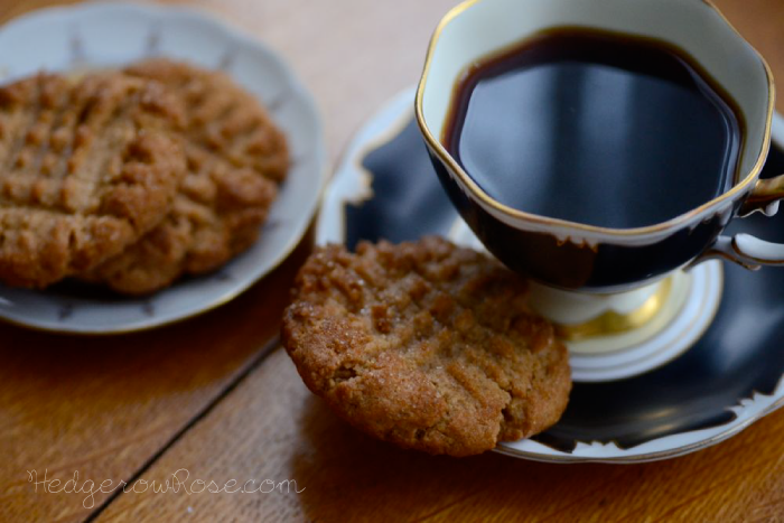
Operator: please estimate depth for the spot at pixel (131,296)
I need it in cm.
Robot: around 30.7 cm
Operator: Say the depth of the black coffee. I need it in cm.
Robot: around 28.0 cm
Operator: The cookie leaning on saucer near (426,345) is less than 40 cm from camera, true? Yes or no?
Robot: yes
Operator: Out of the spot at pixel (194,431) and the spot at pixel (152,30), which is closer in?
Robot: the spot at pixel (194,431)
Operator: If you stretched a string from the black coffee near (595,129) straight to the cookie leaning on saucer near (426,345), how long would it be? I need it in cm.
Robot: around 6.8 cm
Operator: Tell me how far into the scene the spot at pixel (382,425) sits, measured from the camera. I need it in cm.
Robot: around 25.5 cm
